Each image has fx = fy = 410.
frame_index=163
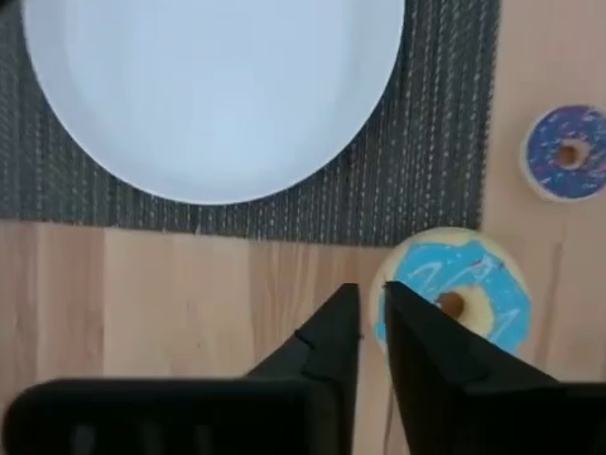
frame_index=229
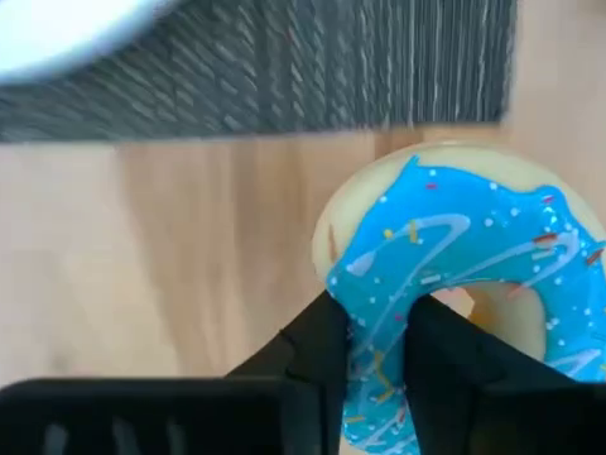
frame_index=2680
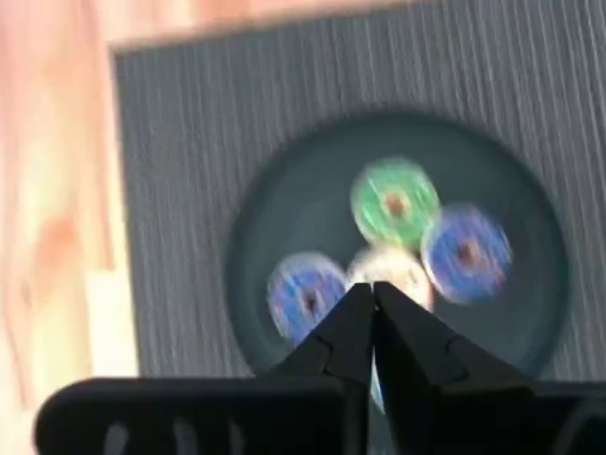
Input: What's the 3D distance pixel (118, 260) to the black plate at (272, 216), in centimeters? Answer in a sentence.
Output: I get 11.2 cm.
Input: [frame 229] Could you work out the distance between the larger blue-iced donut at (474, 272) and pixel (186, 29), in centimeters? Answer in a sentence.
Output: The distance is about 11.6 cm.
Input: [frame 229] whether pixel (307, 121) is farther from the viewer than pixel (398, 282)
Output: yes
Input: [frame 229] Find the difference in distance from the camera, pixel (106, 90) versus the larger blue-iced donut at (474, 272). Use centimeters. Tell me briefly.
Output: Looks like 6.1 cm.
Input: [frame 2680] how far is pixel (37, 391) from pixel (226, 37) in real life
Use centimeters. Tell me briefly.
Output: Close to 27.1 cm.
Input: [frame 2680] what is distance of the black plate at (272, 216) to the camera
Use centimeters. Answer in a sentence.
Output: It's about 25.8 cm away.
